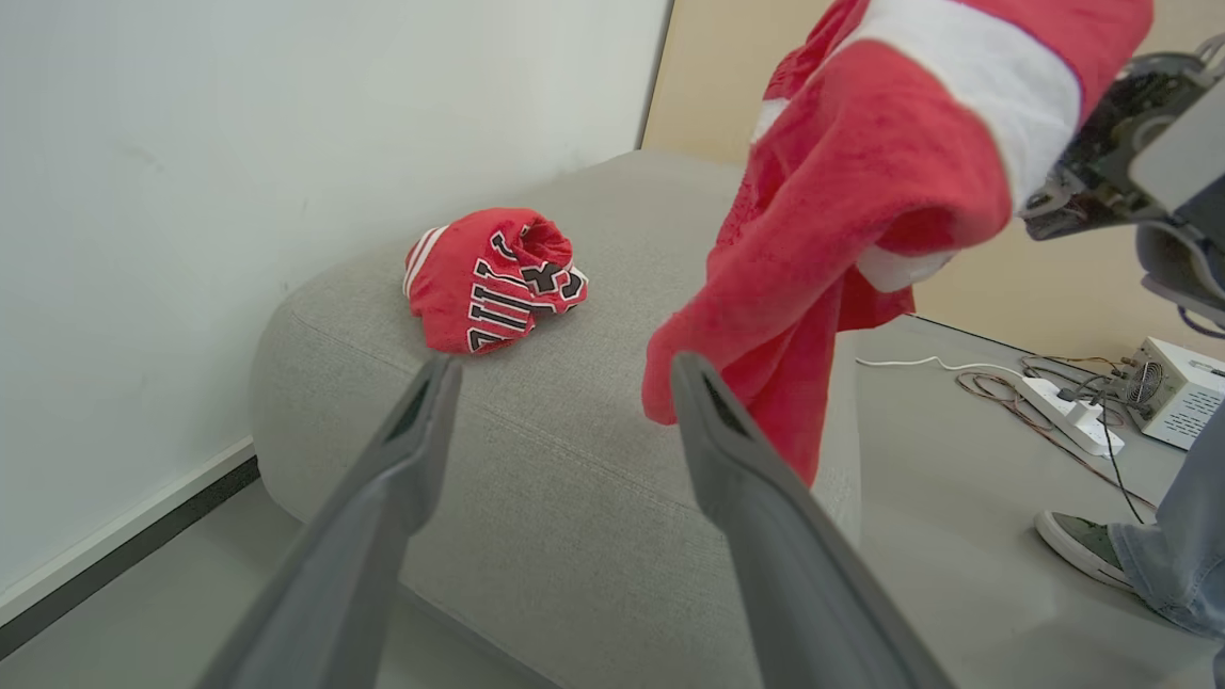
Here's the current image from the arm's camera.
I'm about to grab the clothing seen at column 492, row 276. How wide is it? Around 14.8 centimetres
